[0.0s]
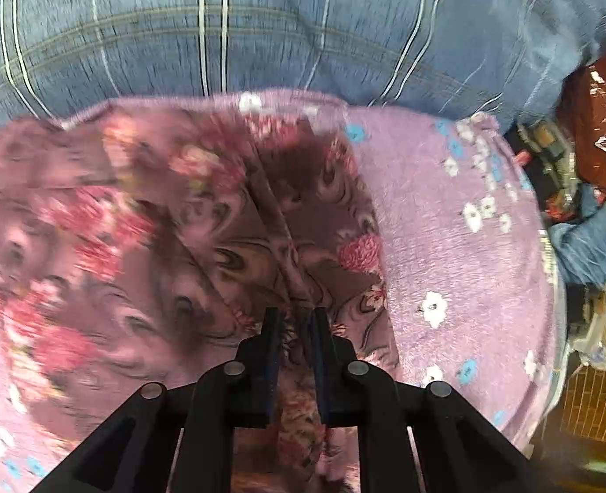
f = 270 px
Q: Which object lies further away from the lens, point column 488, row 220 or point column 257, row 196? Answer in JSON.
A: {"value": "point column 488, row 220"}
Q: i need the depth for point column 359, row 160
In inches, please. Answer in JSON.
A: {"value_in": 8.2}
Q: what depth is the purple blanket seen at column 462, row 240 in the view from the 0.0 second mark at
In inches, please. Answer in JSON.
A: {"value_in": 8.6}
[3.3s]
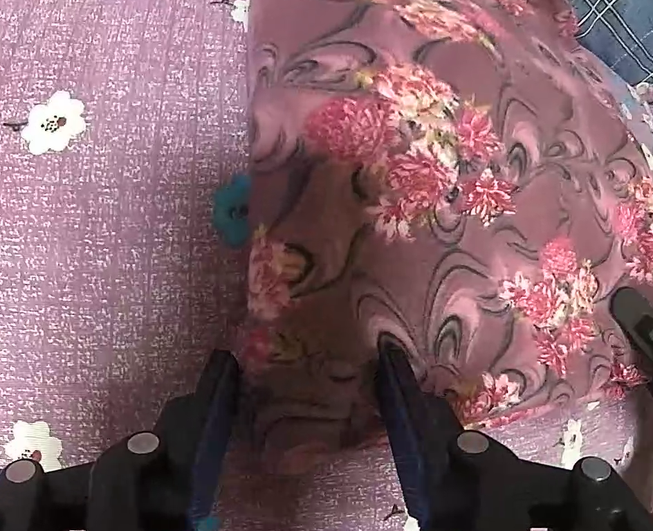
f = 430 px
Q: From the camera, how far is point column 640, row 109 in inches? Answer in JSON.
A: {"value_in": 14.3}
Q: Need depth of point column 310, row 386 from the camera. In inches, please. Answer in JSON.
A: {"value_in": 4.3}
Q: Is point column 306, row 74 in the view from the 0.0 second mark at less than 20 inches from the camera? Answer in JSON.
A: {"value": true}
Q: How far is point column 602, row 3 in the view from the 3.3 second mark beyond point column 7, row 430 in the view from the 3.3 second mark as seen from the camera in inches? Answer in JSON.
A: {"value_in": 7.9}
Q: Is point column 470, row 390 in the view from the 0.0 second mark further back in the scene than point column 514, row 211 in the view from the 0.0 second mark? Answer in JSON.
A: {"value": false}
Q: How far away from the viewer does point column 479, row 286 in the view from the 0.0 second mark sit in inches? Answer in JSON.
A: {"value_in": 8.1}
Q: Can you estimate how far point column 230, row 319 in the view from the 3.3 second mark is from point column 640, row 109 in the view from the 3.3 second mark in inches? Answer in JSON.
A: {"value_in": 19.5}
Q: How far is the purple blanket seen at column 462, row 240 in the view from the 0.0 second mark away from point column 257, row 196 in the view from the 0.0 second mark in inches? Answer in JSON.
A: {"value_in": 7.3}
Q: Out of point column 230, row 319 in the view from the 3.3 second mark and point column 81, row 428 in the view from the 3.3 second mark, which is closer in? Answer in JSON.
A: {"value": "point column 81, row 428 in the view from the 3.3 second mark"}
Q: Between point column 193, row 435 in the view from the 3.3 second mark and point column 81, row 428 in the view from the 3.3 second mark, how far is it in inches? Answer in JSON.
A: {"value_in": 1.7}
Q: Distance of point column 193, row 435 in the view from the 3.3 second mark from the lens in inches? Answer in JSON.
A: {"value_in": 3.0}
